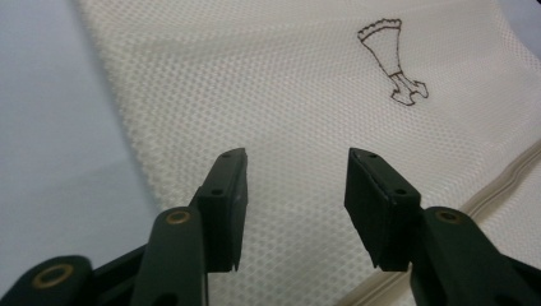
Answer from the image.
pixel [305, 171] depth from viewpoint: 6.3 in
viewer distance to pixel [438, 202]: 7.2 in
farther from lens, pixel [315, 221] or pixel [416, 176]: Pixel [416, 176]
